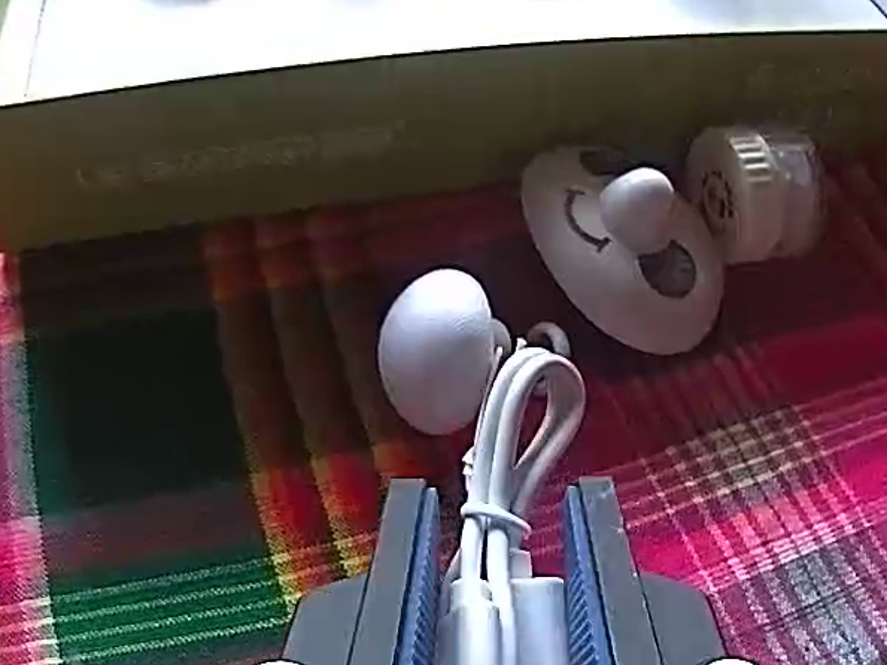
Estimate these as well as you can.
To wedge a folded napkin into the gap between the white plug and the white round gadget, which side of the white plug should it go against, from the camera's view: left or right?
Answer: Right.
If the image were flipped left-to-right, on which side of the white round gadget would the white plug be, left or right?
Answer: Right.
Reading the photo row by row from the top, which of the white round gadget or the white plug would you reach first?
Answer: The white round gadget.
